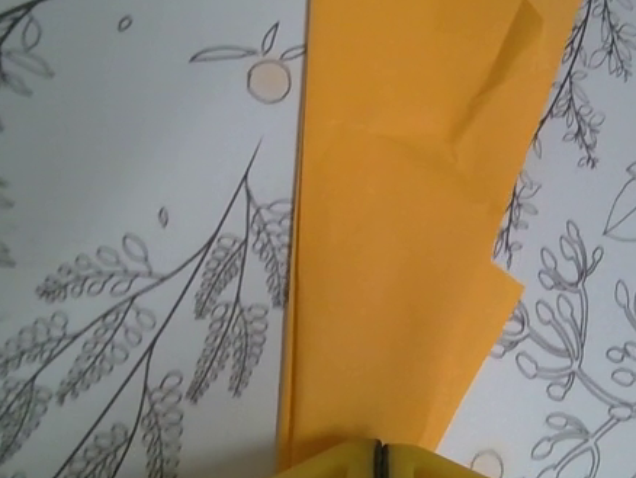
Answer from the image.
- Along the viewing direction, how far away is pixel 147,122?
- 9.8 cm
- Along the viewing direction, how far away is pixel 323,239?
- 10.0 cm
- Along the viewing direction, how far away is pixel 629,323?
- 11.5 cm
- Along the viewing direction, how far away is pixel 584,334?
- 11.1 cm
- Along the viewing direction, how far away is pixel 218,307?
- 9.4 cm
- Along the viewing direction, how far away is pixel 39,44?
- 9.7 cm
